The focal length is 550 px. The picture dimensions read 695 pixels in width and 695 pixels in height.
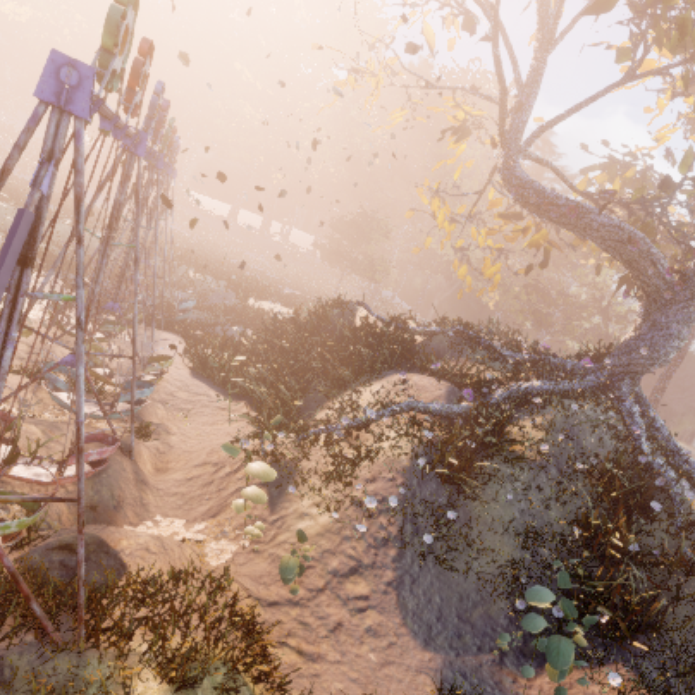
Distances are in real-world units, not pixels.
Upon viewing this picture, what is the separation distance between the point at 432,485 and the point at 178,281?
88.0 ft

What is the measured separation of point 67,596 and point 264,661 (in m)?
2.99

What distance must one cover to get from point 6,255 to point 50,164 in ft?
3.14

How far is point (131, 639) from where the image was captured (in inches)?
276

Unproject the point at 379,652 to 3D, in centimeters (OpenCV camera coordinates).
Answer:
(57, 544, 914)

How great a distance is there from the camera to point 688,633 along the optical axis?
10015mm

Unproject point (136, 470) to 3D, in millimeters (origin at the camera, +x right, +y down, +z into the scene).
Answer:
(-4577, 2775, 12250)

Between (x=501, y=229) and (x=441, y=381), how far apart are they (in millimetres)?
19965

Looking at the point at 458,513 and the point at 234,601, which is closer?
the point at 234,601

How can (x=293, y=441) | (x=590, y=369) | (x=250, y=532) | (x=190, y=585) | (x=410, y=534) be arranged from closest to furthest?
(x=190, y=585) < (x=250, y=532) < (x=410, y=534) < (x=293, y=441) < (x=590, y=369)

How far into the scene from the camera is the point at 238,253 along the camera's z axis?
60.7 metres

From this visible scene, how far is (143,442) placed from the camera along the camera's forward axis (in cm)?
1386

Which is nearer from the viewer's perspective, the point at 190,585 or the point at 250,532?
the point at 190,585

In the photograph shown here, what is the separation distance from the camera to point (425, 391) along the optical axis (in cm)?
1621

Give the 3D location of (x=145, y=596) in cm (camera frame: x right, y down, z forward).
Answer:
(-306, 383, 826)

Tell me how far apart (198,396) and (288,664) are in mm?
10674

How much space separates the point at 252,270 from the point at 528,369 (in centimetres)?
3613

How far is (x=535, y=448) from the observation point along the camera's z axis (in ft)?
46.9

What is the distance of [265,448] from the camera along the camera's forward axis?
1336 centimetres

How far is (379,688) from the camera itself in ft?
27.5

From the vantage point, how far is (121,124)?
8402mm

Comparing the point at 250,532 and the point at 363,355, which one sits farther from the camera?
the point at 363,355

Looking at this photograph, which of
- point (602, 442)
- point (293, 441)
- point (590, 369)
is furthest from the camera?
point (590, 369)
